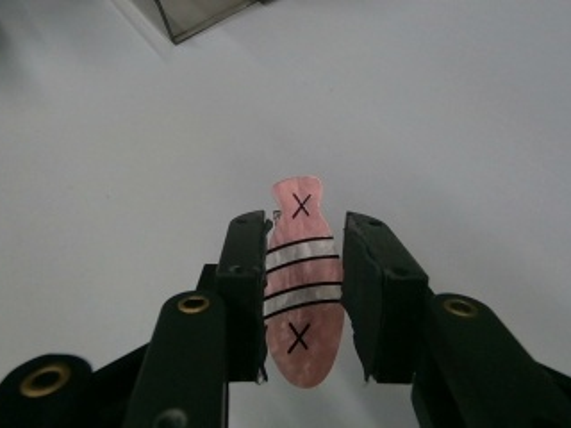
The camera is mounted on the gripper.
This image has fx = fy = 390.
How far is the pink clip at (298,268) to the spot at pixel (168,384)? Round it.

about 5 cm

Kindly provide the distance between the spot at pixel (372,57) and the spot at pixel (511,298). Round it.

about 15 cm

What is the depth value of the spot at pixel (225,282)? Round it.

about 7 cm

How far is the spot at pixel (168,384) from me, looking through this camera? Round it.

about 5 cm

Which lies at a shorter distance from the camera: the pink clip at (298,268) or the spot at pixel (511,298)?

the pink clip at (298,268)

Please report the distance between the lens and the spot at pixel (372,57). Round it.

about 23 cm

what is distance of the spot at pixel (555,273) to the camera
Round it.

about 16 cm

